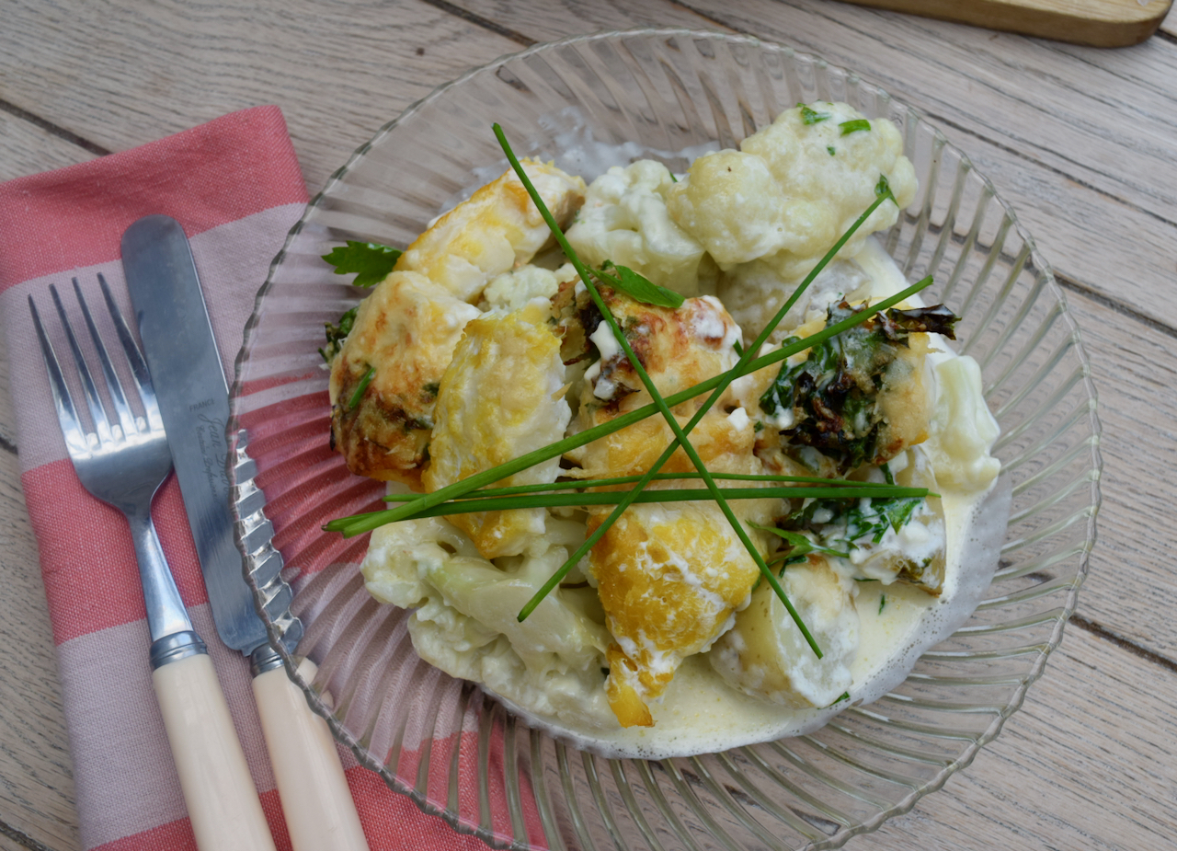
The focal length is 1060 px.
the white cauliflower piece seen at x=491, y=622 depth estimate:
306 mm.
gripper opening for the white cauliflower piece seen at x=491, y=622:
55 mm.
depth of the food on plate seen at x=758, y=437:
314 mm.
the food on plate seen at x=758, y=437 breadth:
190 mm.
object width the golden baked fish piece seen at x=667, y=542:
53 mm.
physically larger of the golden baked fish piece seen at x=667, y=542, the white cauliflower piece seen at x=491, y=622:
The golden baked fish piece.
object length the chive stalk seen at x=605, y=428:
174 mm.
